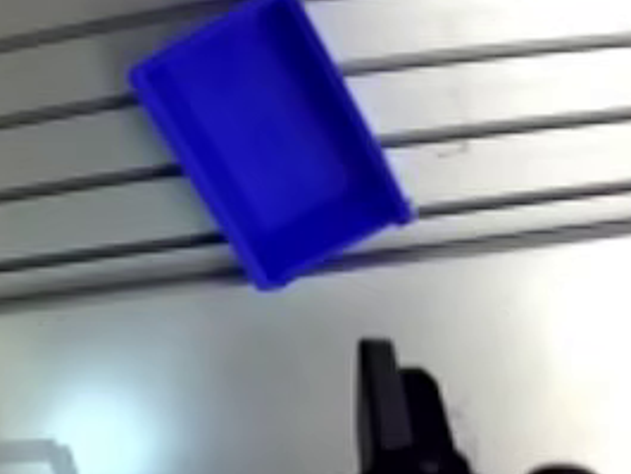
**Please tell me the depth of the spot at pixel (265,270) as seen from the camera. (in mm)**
562

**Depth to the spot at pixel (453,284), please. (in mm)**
609

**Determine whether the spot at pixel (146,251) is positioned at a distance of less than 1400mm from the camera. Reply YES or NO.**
YES

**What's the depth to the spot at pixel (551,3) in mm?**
550

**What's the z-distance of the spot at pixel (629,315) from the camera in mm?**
621

